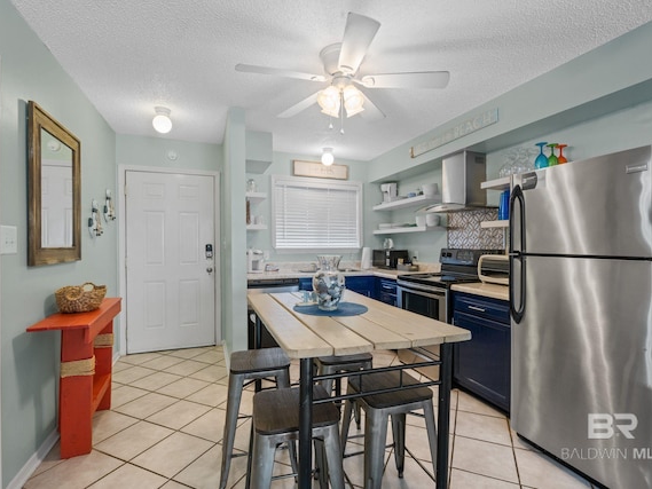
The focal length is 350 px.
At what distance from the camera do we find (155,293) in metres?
4.11

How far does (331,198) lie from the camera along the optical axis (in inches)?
194

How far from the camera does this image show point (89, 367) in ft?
6.86

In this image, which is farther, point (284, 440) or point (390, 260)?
point (390, 260)

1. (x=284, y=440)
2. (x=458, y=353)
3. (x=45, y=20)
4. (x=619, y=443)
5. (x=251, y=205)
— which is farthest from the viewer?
(x=251, y=205)

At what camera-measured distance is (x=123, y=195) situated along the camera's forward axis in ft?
13.0

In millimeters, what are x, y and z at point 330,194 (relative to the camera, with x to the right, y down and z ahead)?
(69, -714, 4926)

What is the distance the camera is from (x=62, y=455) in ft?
6.83

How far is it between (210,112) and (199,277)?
1949mm

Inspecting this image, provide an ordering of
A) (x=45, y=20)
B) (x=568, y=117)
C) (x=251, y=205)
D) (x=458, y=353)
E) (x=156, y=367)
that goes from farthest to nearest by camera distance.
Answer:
(x=251, y=205) → (x=156, y=367) → (x=458, y=353) → (x=568, y=117) → (x=45, y=20)

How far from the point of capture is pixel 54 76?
2.34m

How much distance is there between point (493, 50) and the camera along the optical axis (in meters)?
2.17

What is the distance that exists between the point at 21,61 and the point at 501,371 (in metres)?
3.49

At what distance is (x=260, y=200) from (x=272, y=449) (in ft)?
10.5

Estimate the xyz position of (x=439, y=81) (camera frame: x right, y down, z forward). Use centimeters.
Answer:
(66, -94, 199)

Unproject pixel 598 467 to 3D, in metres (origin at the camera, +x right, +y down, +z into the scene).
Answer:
(1.37, 1.12, 1.70)

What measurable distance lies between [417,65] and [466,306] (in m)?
1.84

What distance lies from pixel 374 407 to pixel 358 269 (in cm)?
338

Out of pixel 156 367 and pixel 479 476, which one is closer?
pixel 479 476

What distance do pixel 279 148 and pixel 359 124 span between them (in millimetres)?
1301

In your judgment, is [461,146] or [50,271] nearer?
[50,271]

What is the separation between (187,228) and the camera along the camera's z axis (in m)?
4.21

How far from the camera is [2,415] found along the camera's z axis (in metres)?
1.72
